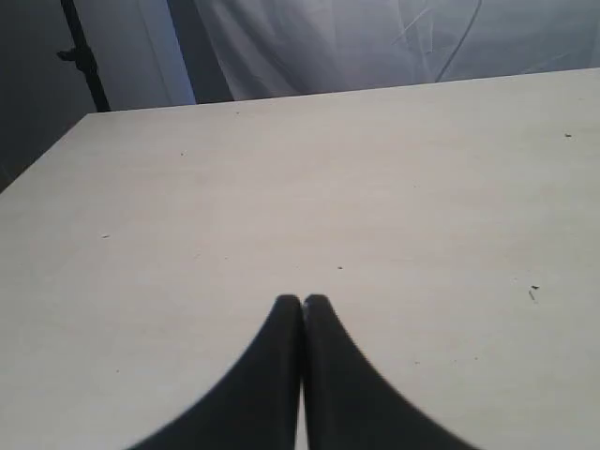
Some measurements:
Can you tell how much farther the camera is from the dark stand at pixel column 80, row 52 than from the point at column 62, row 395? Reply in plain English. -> Measured from the camera, the dark stand at pixel column 80, row 52 sits behind the point at column 62, row 395 by 448 millimeters.
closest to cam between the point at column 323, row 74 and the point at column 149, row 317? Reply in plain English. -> The point at column 323, row 74 and the point at column 149, row 317 differ in depth, and the closer of them is the point at column 149, row 317.
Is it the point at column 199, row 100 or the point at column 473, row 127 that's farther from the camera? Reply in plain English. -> Of the point at column 199, row 100 and the point at column 473, row 127, the one farther from the camera is the point at column 199, row 100.
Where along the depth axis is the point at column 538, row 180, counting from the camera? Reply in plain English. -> The point at column 538, row 180 is at a depth of 437 millimeters.
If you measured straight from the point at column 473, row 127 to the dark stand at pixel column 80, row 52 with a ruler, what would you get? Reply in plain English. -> The point at column 473, row 127 and the dark stand at pixel column 80, row 52 are 625 millimeters apart.
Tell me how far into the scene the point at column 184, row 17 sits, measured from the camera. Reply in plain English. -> In this image, the depth of the point at column 184, row 17 is roughly 945 millimeters.
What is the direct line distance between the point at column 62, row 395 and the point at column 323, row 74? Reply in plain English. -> A string stretched from the point at column 62, row 395 to the point at column 323, row 74 would measure 699 millimeters.
